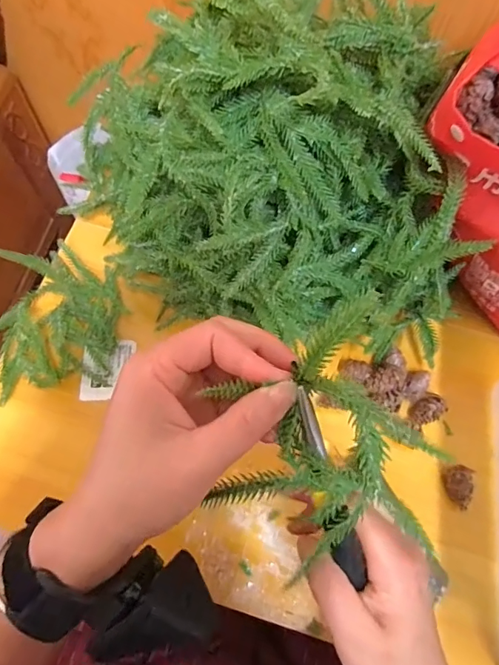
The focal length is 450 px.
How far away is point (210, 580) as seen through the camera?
1.200ft

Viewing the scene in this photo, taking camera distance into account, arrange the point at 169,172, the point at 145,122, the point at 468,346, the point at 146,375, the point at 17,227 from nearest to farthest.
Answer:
1. the point at 146,375
2. the point at 169,172
3. the point at 145,122
4. the point at 468,346
5. the point at 17,227

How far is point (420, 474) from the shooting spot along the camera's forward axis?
401mm

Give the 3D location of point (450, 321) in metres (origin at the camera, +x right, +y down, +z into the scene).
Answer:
(0.205, -0.011, 0.461)

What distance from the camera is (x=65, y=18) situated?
2.114ft

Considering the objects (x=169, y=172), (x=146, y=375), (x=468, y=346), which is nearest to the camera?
(x=146, y=375)

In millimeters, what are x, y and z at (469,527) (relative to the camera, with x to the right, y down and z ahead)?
(186, 165, 383)

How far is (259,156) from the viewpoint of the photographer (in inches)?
12.41

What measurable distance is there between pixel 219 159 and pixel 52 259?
0.806 feet

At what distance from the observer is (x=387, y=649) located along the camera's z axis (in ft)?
0.726

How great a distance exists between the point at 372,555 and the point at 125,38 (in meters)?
0.715

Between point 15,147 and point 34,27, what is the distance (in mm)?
192

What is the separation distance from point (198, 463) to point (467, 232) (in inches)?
11.03

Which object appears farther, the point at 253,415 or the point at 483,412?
the point at 483,412

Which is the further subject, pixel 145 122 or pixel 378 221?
pixel 145 122

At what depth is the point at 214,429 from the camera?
190 mm

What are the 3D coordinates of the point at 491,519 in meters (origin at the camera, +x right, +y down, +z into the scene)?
(0.203, 0.157, 0.379)

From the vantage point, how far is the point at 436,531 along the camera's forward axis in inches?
15.25

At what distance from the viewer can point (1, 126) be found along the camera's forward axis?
0.742 meters

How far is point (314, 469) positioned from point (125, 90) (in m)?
0.384

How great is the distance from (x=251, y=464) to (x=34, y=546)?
106 millimetres

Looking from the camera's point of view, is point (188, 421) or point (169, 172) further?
point (169, 172)

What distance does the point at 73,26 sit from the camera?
653mm
